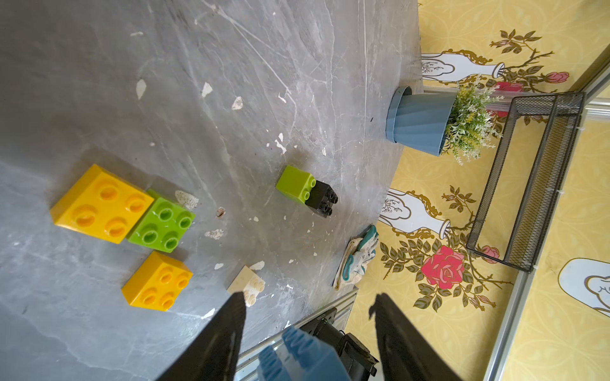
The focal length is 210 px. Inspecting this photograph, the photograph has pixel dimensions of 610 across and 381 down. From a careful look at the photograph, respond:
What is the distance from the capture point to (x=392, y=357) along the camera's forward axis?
0.080 m

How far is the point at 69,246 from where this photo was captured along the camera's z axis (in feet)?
0.420

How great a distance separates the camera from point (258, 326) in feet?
1.043

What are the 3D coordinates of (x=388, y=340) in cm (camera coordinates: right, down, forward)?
(3.1, 5.5, 8.1)

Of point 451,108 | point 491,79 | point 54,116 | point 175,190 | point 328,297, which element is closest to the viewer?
point 54,116

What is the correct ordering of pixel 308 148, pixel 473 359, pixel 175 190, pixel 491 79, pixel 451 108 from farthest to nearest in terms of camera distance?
pixel 491 79
pixel 473 359
pixel 451 108
pixel 308 148
pixel 175 190

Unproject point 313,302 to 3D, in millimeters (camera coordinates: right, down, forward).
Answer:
(15, 244, 471)

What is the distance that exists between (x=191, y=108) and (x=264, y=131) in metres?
0.076

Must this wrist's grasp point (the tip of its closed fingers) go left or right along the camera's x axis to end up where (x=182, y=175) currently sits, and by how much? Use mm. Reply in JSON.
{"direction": "left", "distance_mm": 99}

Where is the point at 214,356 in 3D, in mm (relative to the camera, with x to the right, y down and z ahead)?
(-29, 51, 67)

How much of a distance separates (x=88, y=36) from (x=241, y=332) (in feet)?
0.528

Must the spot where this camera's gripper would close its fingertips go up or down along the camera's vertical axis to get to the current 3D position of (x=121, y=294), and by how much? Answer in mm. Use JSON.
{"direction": "down", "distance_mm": 26}

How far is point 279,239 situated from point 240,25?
232mm

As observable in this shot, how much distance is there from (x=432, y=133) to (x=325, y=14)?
345 mm

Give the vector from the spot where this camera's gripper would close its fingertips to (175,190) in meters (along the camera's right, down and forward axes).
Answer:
(-0.104, -0.046, 0.073)

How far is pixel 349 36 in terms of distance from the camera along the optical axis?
0.300 metres

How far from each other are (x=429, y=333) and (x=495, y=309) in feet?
0.647

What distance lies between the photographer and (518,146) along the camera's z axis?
0.654m

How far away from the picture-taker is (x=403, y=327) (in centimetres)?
7.3

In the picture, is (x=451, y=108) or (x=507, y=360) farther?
(x=507, y=360)

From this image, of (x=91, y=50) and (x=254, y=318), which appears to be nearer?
(x=91, y=50)

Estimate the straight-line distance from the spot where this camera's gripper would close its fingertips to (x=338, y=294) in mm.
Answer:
585

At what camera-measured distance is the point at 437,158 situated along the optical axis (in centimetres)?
75.9

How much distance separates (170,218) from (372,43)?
38.8 centimetres

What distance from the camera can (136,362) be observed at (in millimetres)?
181

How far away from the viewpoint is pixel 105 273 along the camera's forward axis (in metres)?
0.147

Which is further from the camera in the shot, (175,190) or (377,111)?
(377,111)
